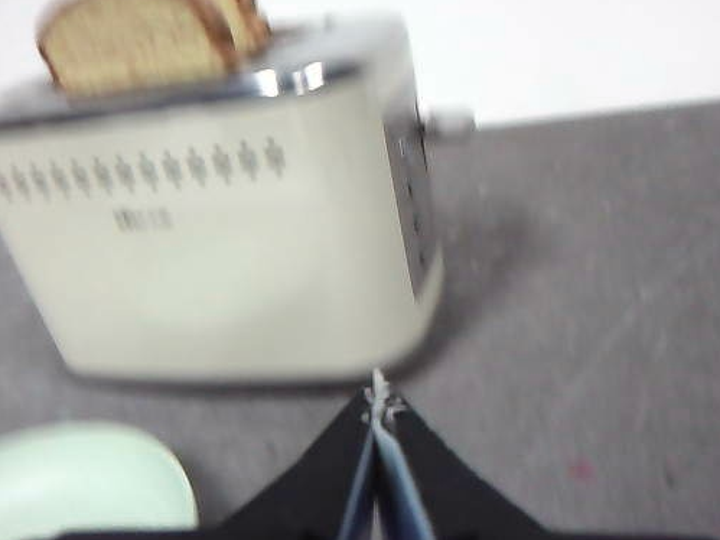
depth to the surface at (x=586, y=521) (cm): 27.2
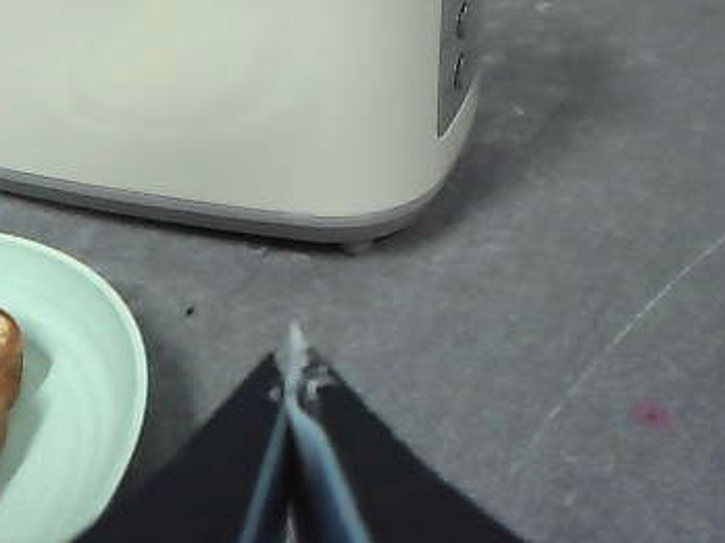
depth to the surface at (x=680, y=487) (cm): 28.0
